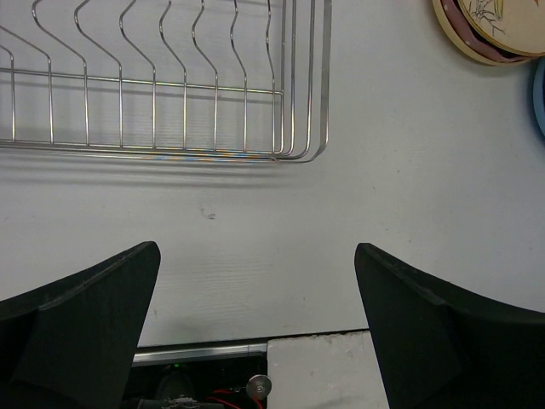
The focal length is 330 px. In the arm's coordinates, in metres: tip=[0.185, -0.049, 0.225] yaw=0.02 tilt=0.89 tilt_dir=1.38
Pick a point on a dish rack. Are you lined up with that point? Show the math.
Dish rack: at (185, 102)
Going straight down, the gripper lands at: (215, 220)
Gap right in the picture: about -0.031 m
Gap up in the picture: about 0.123 m
Picture right, in the arm's axes = (cos(yaw), sin(yaw)) = (cos(0.02), sin(0.02)) = (1.000, 0.020)
Picture up, in the arm's axes = (-sin(yaw), cos(yaw)) = (-0.020, 1.000)
Move = gap right * picture right + gap up * picture up = -0.031 * (1.000, 0.020) + 0.123 * (-0.020, 1.000) = (-0.033, 0.122) m
Target = tip + move = (0.185, -0.049) + (-0.033, 0.122) = (0.152, 0.073) m
Length of the move = sqrt((-0.033)^2 + 0.122^2) = 0.126 m
Lined up (within 0.02 m)? 0.126 >= 0.02, so no
